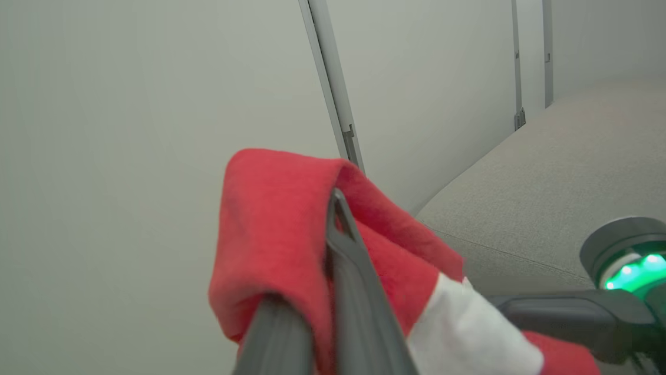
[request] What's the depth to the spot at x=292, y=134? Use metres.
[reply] The camera sees the spot at x=292, y=134 at a depth of 0.648m.
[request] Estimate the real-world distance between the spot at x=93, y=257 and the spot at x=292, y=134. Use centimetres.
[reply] A string stretched from the spot at x=93, y=257 to the spot at x=292, y=134 would measure 42.1cm.
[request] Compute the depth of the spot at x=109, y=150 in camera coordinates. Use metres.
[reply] In camera coordinates, the spot at x=109, y=150 has a depth of 0.436m.
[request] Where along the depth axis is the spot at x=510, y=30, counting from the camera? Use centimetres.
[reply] The z-distance from the camera to the spot at x=510, y=30 is 130.6cm.
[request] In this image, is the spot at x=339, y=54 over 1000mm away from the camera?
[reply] No
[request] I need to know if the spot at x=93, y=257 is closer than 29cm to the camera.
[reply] No
